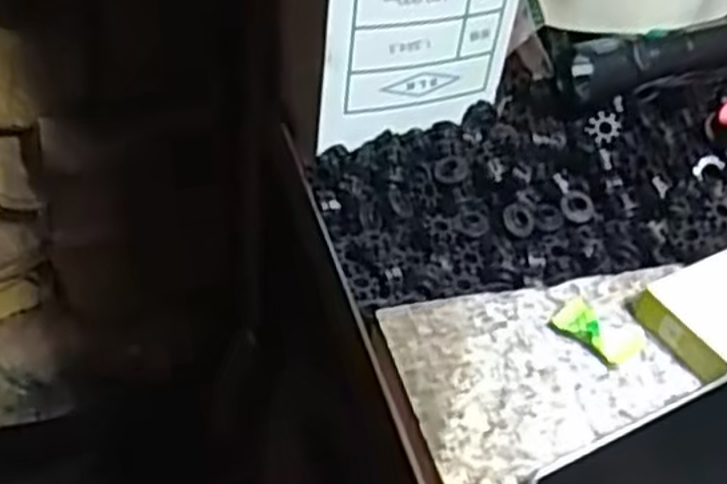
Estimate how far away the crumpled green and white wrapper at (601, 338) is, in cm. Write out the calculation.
Edge pixels: (556, 310), (638, 355)
Actual size ≈ 4.2 cm
Size in the image = sqrt((638 - 556)^2 + (355 - 310)^2) = 94 px
Focal length ≈ 910 px
Distance from the camera = focal length * actual size / size in the image = 910 * 4.2 / 94 = 40.7 cm
